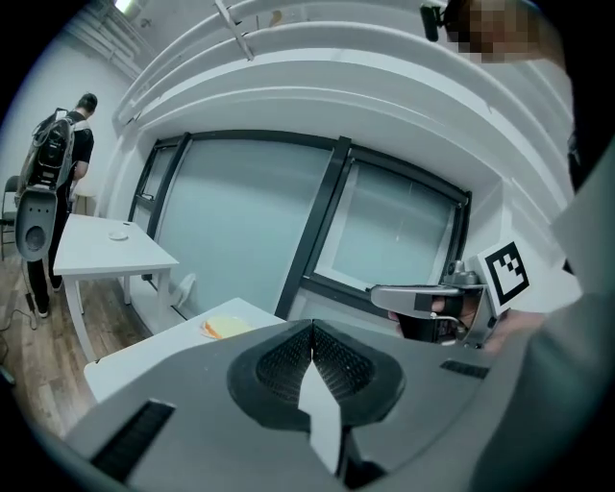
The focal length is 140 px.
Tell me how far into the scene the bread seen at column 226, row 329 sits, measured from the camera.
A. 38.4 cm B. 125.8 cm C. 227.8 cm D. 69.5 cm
A. 38.4 cm

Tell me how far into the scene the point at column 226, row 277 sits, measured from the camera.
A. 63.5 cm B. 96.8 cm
B. 96.8 cm

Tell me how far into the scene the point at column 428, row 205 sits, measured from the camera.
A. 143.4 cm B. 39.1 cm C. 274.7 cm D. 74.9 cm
D. 74.9 cm

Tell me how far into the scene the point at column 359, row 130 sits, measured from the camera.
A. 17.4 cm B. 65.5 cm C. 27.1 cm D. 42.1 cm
B. 65.5 cm

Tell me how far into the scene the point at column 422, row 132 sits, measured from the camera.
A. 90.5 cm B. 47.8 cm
B. 47.8 cm

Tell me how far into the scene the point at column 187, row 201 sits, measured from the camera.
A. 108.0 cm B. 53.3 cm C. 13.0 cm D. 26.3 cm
A. 108.0 cm

